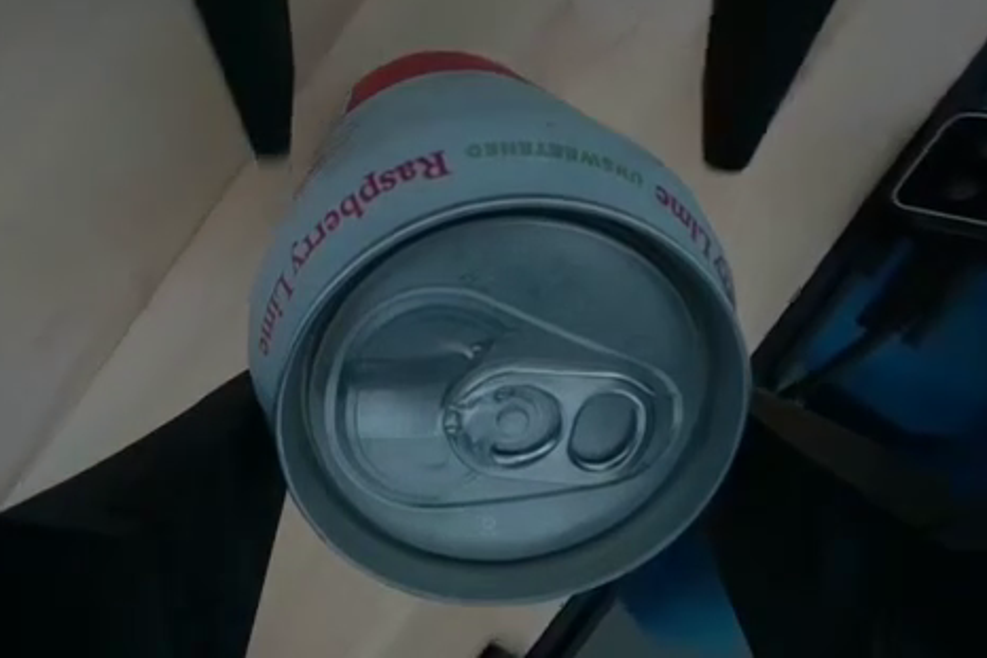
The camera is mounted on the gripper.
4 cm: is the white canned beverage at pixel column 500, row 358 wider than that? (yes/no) yes
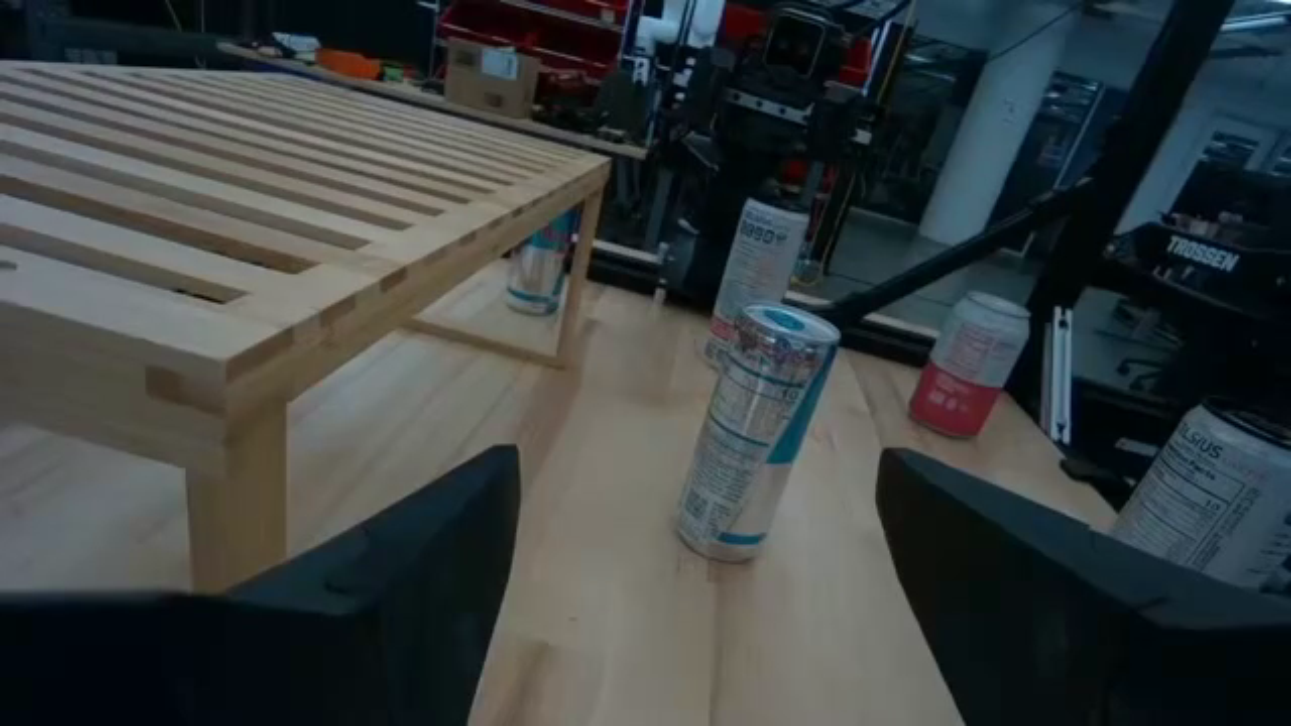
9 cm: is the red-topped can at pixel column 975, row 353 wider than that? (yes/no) no
